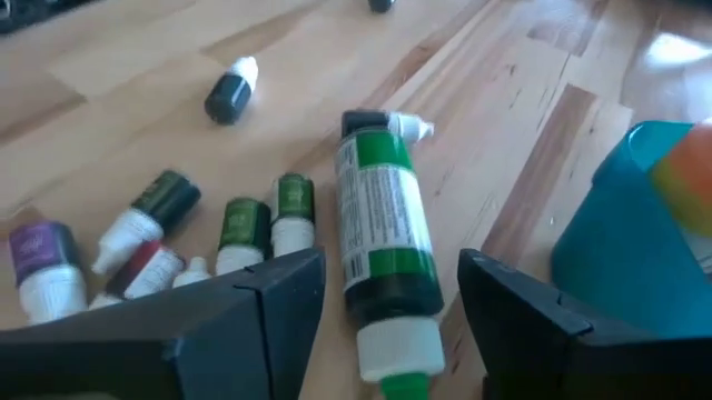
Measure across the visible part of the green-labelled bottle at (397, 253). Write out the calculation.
Physical size ~ 3.2 cm
Endpoints: (342, 257), (432, 252)
Size in pixels = sqrt((432 - 342)**2 + (257 - 252)**2) = 90 px
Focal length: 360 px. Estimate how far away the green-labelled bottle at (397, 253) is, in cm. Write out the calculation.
Distance = focal length * physical size / size in pixels = 360 * 3.2 / 90 = 12.8 cm
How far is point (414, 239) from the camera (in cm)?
12.8
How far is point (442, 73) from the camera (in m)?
0.236
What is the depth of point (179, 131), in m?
0.188
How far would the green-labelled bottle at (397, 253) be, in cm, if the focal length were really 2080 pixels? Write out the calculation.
Distance = focal length * physical size / size in pixels = 2080 * 3.2 / 90 = 74.0 cm
